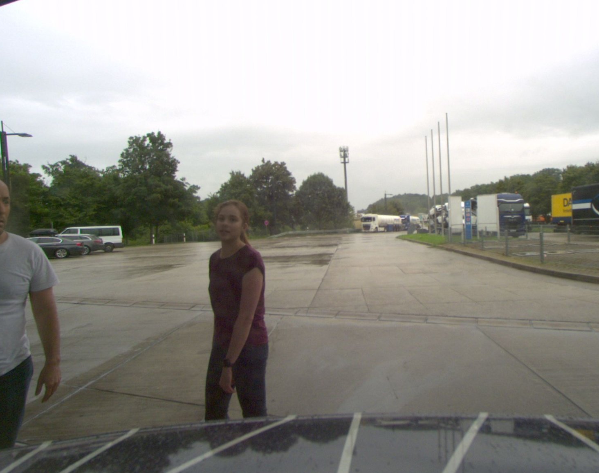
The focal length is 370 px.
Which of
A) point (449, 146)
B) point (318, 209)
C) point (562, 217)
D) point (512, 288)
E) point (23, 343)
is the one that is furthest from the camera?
point (318, 209)

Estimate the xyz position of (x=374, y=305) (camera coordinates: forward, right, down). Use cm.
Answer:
(735, 155, 139)

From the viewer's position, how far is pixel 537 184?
59401 millimetres

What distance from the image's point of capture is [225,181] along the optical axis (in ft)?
187

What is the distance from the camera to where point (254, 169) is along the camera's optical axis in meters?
64.9

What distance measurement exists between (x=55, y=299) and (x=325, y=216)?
5579cm

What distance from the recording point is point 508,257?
41.1ft

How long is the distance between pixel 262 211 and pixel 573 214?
4011 centimetres

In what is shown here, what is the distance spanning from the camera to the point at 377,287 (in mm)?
9390

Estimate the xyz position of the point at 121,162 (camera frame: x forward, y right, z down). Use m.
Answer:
(46.44, -19.76, -8.55)

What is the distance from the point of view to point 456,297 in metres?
7.74

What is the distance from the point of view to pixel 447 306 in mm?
6889

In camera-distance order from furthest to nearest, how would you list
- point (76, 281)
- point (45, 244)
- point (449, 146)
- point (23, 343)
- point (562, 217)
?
point (562, 217) → point (449, 146) → point (45, 244) → point (76, 281) → point (23, 343)

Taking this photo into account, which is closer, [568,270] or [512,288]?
[512,288]

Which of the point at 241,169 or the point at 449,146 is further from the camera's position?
the point at 241,169

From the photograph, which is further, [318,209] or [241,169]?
[318,209]

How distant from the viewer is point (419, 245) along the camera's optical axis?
24082mm

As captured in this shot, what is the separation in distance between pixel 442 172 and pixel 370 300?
25.2 meters

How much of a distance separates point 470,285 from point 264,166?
5382cm

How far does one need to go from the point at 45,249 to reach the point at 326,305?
22.9 metres

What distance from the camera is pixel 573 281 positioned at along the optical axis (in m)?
8.30

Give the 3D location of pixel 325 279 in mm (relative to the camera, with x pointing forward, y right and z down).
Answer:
(11174, 870, 1292)

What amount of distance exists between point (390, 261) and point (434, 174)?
19930 mm
